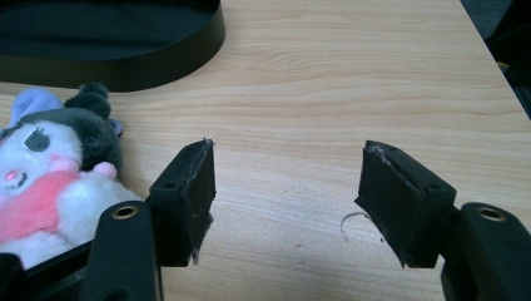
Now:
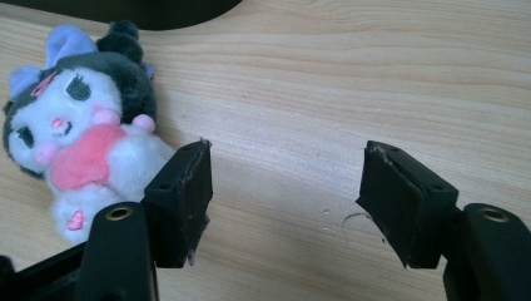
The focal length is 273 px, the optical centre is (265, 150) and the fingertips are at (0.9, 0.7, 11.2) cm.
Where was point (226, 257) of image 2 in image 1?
out of view
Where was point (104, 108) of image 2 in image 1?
[62, 156]
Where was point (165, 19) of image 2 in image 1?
[136, 81]
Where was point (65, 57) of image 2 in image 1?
[29, 114]
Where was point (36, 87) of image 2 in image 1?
out of view
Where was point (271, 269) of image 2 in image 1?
out of view
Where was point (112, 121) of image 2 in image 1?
[69, 168]
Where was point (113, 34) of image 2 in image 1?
[82, 94]
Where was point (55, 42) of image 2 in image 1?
[22, 102]
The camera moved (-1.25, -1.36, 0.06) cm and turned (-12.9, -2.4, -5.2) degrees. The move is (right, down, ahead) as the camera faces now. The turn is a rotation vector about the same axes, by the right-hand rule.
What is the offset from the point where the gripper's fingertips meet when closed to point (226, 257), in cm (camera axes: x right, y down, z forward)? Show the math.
Same point in image 1: out of view, so can't triangulate
Depth ≈ 13.4 cm
Right of the camera = (x - centre x) · depth / focal length = (226 - 265) · 13.4 / 273 = -1.9 cm
Down from the camera = (y - centre y) · depth / focal length = (257 - 150) · 13.4 / 273 = 5.3 cm
From the fingertips = (right, down, depth) - fingertips = (-1.9, 5.3, 13.4) - (0.9, 0.7, 11.2) = (-2.8, 4.6, 2.2) cm
Between the fingers? no
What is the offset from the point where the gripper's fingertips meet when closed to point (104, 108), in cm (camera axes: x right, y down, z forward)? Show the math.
Same point in image 1: (62, 156)
Lens distortion: small
Without the rotation = (62, 156) rotated by (12.9, 2.4, 5.2) degrees = (77, 76)
Shift in y = 76 - 108 = -32 px
Pixels from centre = 76 - 150 = -74 px
Depth = (focal length · move down - pixels from centre · move ahead) / shift = (273 · (-1.36) - (-74) · 0.06) / (-32) = (-371.28 - (-4.44)) / (-32) = -366.84 / (-32) = 11.5 cm
Right of the camera = (x - centre x) · depth / focal length = (104 - 265) · 11.5 / 273 = -6.8 cm
Down from the camera = (y - centre y) · depth / focal length = (108 - 150) · 11.5 / 273 = -1.8 cm
From the fingertips = (right, down, depth) - fingertips = (-6.8, -1.8, 11.5) - (0.9, 0.7, 11.2) = (-7.7, -2.5, 0.3) cm
Between the fingers? no
